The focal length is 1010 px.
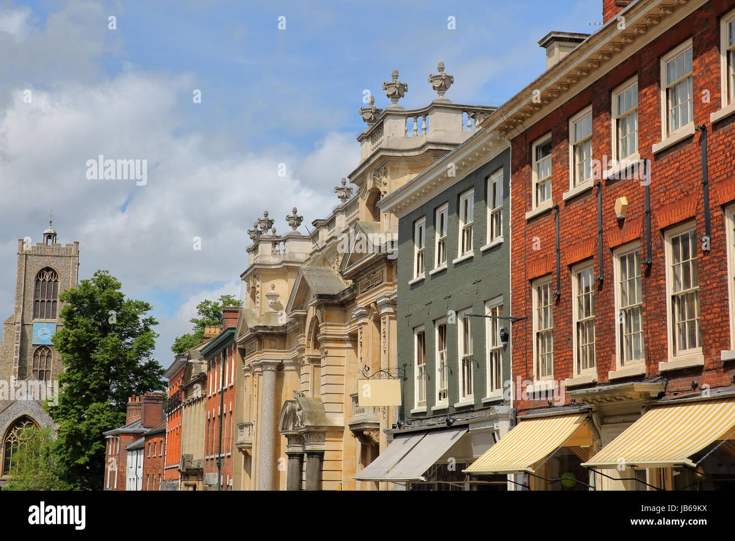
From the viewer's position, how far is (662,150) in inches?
677

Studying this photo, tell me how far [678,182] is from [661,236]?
37.3 inches

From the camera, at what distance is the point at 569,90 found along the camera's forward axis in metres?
20.8

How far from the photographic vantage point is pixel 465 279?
25812 mm

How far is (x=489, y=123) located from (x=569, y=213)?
4.28 m

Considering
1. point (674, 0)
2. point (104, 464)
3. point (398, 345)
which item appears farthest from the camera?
point (104, 464)

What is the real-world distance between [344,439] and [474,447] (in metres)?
14.5

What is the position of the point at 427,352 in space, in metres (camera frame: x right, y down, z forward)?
(1.68, 2.29, 28.08)

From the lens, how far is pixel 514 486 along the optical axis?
22141mm

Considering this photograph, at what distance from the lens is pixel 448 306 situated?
87.7 ft

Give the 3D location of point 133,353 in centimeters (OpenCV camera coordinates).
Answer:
(-1703, 606, 7325)

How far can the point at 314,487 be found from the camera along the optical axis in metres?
38.0

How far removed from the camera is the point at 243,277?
55.0 metres

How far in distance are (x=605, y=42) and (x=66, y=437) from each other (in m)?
59.3

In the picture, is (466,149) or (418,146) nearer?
(466,149)

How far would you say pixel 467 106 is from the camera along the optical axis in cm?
3278

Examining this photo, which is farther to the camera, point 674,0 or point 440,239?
point 440,239

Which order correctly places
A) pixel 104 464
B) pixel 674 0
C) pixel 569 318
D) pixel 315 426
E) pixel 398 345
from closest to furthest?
pixel 674 0 → pixel 569 318 → pixel 398 345 → pixel 315 426 → pixel 104 464

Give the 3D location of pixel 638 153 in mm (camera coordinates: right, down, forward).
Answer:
(4841, -2085, 18000)

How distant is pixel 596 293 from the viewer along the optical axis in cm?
1914

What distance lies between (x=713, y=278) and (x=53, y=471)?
234ft

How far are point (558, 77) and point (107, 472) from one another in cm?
6277

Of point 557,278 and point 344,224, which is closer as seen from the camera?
point 557,278
